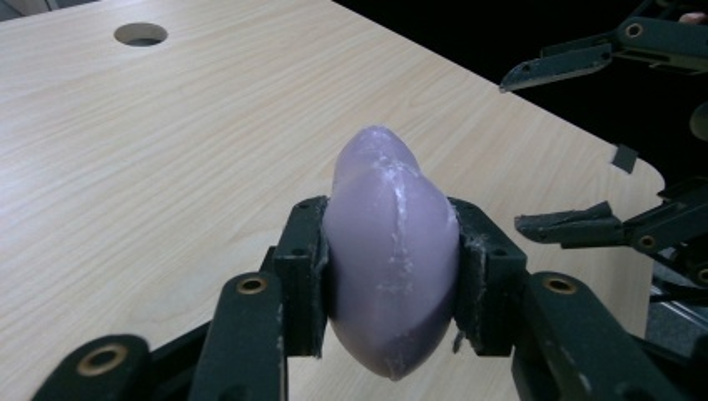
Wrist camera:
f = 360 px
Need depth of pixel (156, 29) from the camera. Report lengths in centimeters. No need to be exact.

Looks like 40 cm.

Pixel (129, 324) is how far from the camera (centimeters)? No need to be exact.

About 20 cm from the camera.

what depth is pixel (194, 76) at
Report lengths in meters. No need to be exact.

I'd say 0.36 m.

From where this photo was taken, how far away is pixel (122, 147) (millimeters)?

Maybe 279 mm.

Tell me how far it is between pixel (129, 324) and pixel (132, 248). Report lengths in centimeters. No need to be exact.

Roughly 5 cm in a straight line.

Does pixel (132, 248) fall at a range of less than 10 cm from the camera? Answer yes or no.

No.

